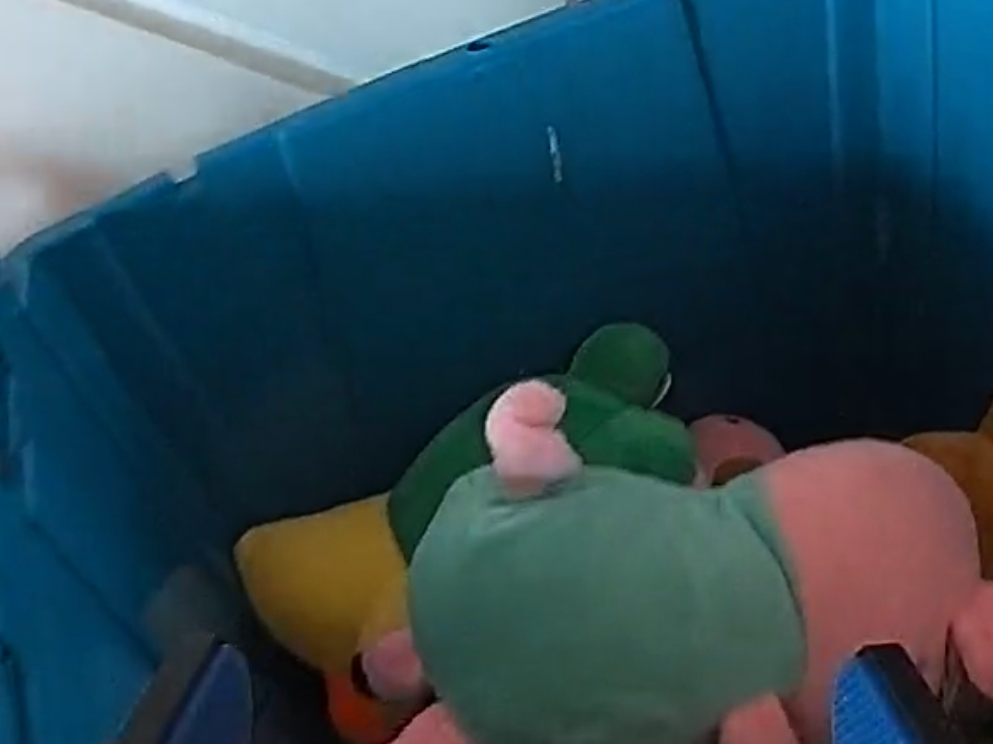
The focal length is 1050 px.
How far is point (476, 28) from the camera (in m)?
0.57
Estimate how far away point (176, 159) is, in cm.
52.6
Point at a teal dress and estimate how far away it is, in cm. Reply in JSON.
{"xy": [596, 617], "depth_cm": 25.6}
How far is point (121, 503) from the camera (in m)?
0.32
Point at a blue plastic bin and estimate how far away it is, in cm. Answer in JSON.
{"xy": [898, 164], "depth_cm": 43.7}
